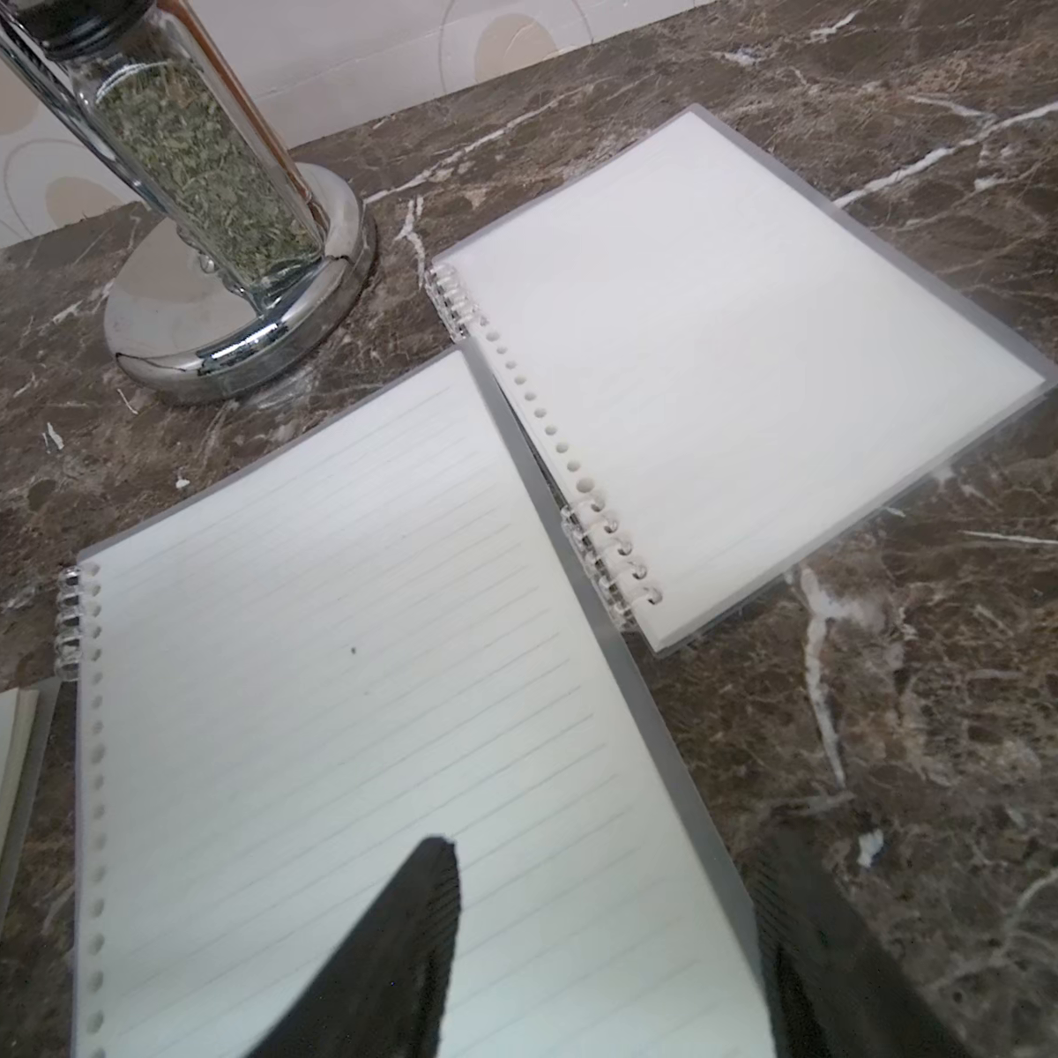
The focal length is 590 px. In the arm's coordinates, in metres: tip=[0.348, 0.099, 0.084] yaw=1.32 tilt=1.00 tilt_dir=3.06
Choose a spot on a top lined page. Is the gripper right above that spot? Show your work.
Top lined page: pixel (741, 376)
Spot straight below the gripper: (673, 873)
Offset right in the image: about 0.033 m
Offset up in the image: about 0.151 m
Image right, in the arm's axes = (cos(yaw), sin(yaw)) = (cos(1.32), sin(1.32)) = (0.248, 0.969)
Image up, in the arm's axes = (-sin(yaw), cos(yaw)) = (-0.969, 0.248)
Move = offset right * image right + offset up * image up = 0.033 * (0.248, 0.969) + 0.151 * (-0.969, 0.248) = (-0.138, 0.069) m
Target = tip + move = (0.348, 0.099) + (-0.138, 0.069) = (0.210, 0.168) m
Length of the move = sqrt((-0.138)^2 + 0.069^2) = 0.154 m
Lined up (within 0.02 m)? 0.154 >= 0.02, so no
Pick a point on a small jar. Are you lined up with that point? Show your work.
Small jar: pixel (147, 75)
Spot straight below the gripper: (673, 873)
Offset right in the image: about -0.159 m
Offset up in the image: about 0.228 m
Image right, in the arm's axes = (cos(yaw), sin(yaw)) = (cos(1.32), sin(1.32)) = (0.248, 0.969)
Image up, in the arm's axes = (-sin(yaw), cos(yaw)) = (-0.969, 0.248)
Move = offset right * image right + offset up * image up = -0.159 * (0.248, 0.969) + 0.228 * (-0.969, 0.248) = (-0.260, -0.098) m
Target = tip + move = (0.348, 0.099) + (-0.260, -0.098) = (0.088, 0.001) m
Length of the move = sqrt((-0.260)^2 + (-0.098)^2) = 0.278 m
Lined up (within 0.02 m)? 0.278 >= 0.02, so no
